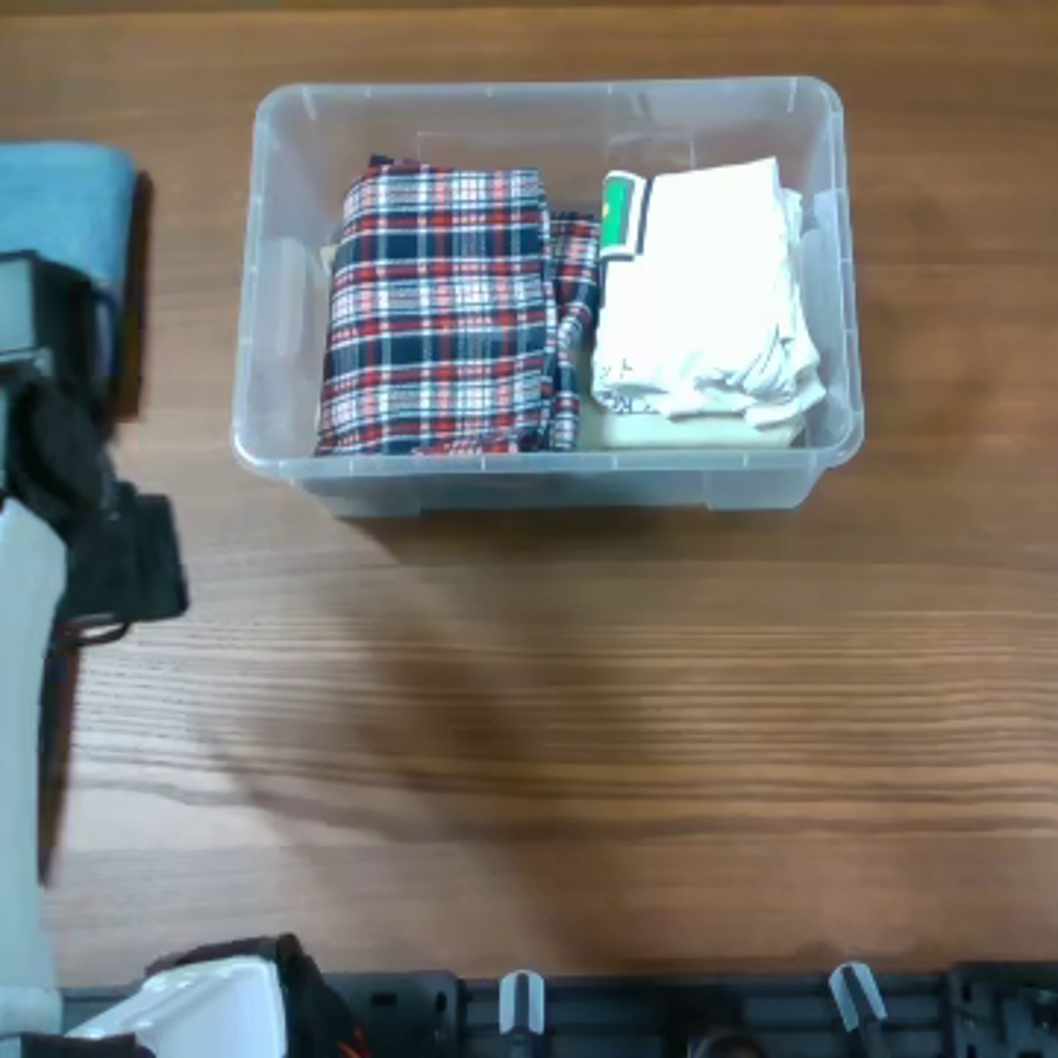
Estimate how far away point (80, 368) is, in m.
0.57
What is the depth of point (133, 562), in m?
0.65
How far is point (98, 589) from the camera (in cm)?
64.3
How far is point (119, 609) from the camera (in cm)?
64.4
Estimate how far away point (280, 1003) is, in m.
0.68
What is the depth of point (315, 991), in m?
0.71
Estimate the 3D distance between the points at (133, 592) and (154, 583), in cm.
2.6
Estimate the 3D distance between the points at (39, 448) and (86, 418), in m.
0.04
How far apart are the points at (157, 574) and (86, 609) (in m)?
0.05
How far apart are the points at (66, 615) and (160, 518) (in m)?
0.08
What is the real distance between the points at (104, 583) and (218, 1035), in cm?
21.7
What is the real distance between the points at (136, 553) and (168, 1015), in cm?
21.9
